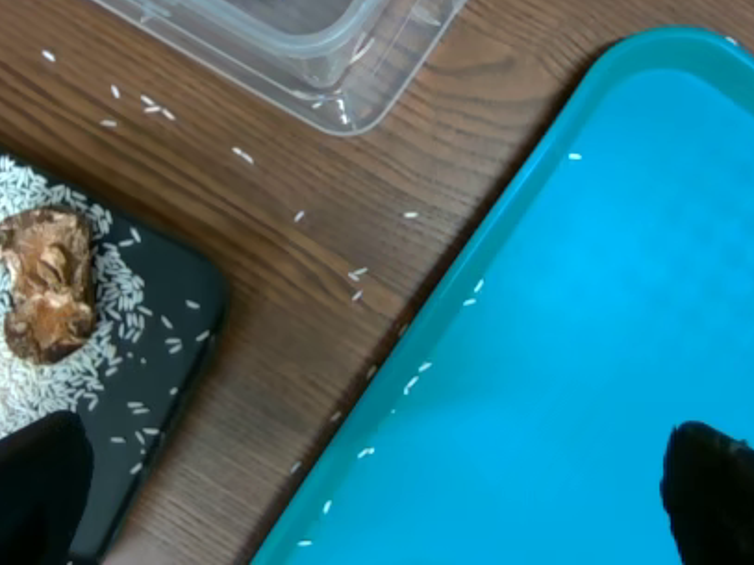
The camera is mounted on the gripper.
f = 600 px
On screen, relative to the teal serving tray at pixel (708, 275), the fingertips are lower.
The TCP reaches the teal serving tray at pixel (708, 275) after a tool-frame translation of 6 inches to the right, 3 inches down and 7 inches forward.
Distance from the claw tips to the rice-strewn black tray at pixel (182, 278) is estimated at 8 inches.
